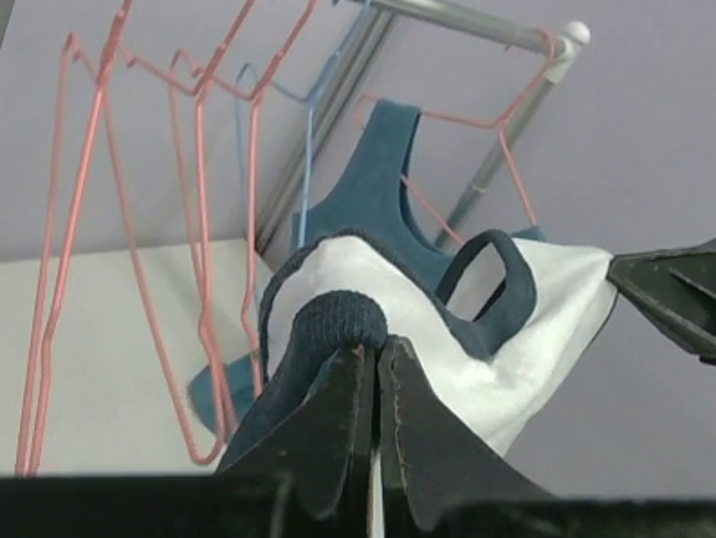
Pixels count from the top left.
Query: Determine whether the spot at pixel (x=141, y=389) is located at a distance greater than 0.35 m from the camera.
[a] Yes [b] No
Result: [a]
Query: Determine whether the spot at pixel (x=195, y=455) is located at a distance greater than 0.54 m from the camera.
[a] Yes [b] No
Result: [a]
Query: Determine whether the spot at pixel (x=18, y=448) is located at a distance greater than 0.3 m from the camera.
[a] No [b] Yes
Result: [b]
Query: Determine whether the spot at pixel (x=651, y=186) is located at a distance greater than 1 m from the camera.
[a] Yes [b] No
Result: [b]
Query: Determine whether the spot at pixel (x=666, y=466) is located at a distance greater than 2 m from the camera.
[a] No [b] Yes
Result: [a]
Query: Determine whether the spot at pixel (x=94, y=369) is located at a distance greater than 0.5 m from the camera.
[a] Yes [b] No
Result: [a]
